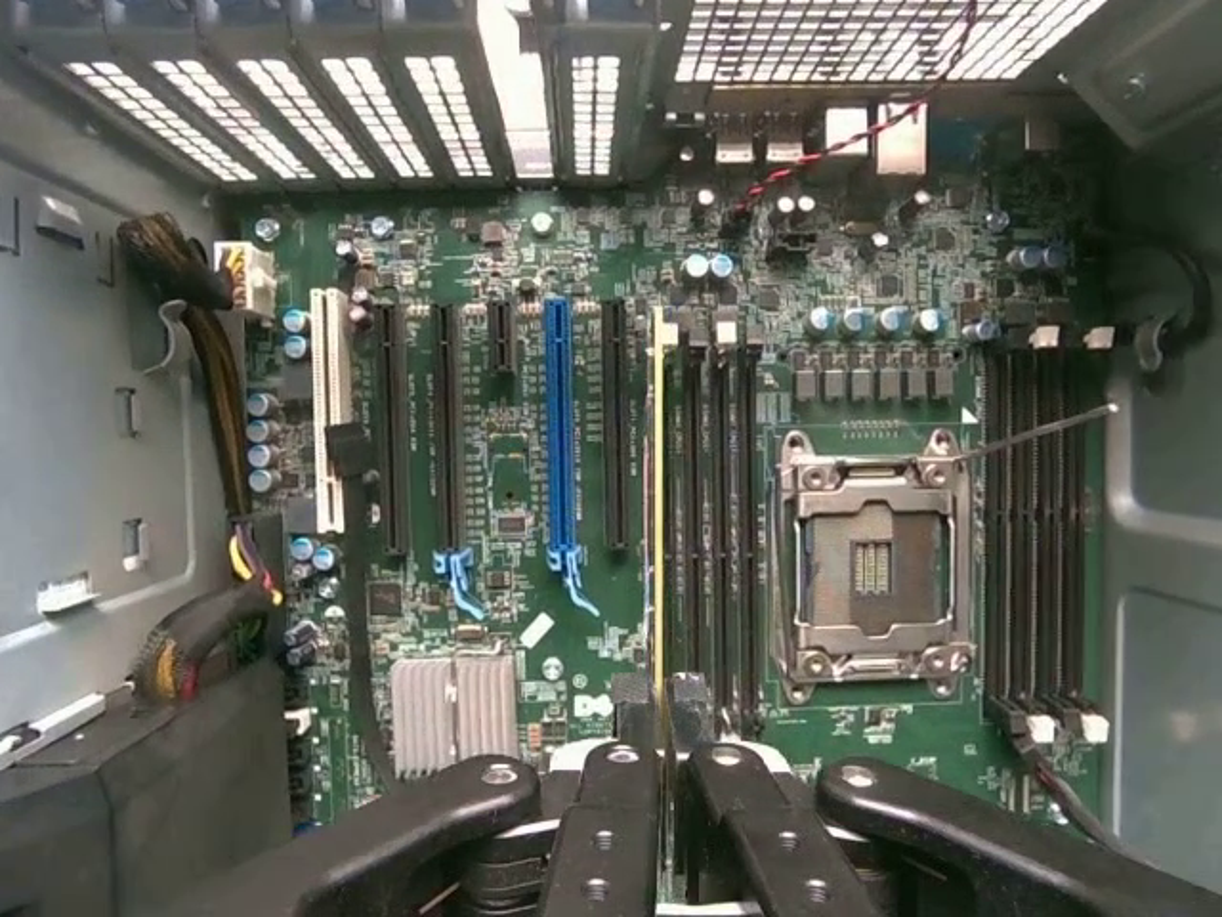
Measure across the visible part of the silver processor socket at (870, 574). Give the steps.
Actual size ≈ 8.4 cm
Edge pixels: (869, 458), (872, 680)
Size in the image = √((872 - 869)² + (680 - 458)²) = 222 px
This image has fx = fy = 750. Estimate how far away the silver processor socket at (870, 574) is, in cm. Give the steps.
Depth = focal length × actual size / size in the image = 750 × 8.4 / 222 = 28.4 cm
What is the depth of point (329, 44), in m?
0.175
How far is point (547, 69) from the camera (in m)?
0.189
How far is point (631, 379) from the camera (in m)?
0.282
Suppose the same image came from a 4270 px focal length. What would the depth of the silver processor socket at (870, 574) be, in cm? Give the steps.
Depth = focal length × actual size / size in the image = 4270 × 8.4 / 222 = 161.6 cm
